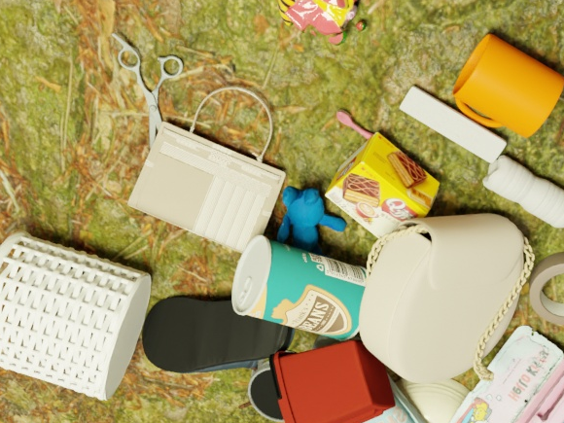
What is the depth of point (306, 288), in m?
1.059
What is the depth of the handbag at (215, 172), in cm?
112.3
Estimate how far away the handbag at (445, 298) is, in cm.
108.7
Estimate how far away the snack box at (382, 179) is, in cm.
108.8
